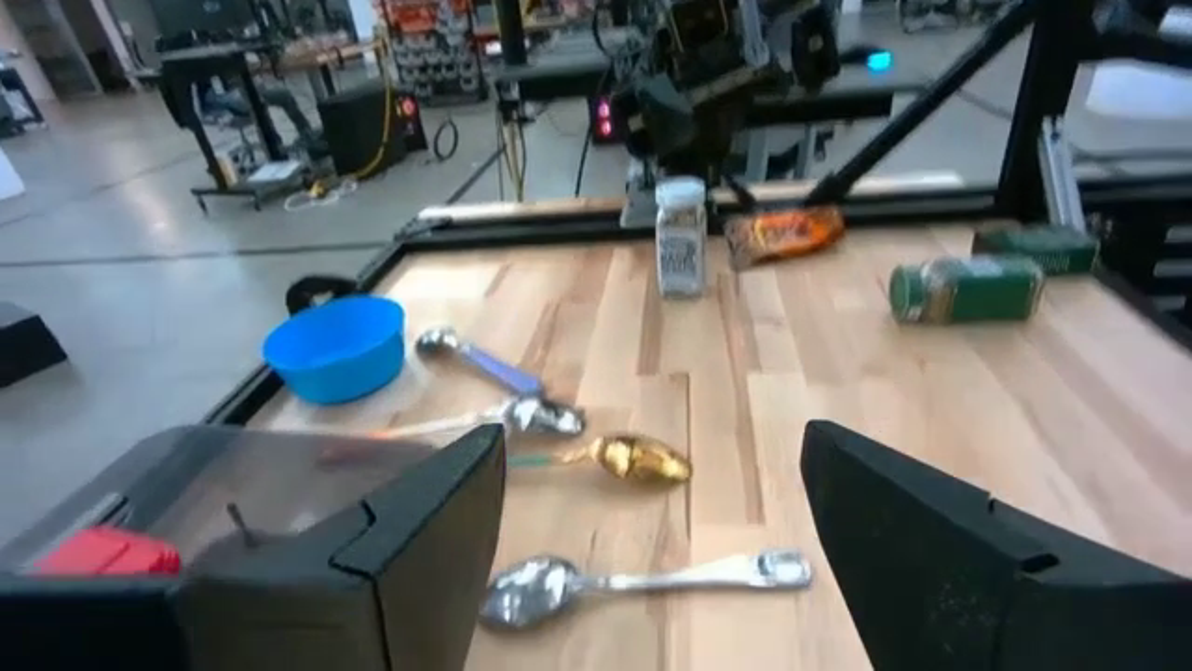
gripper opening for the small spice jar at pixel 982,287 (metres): 0.051
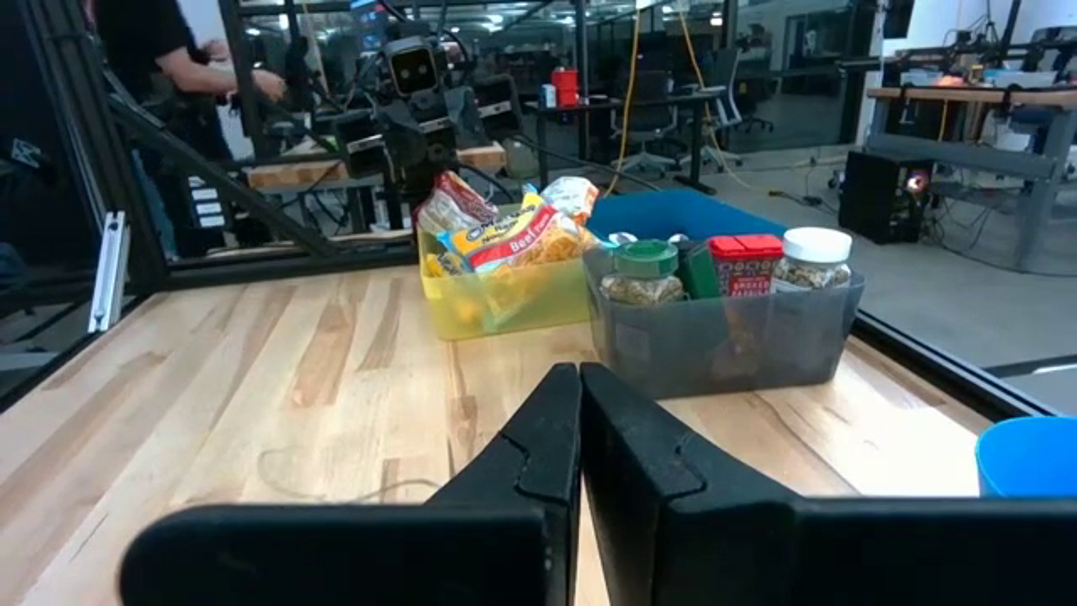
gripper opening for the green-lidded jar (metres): 0.054
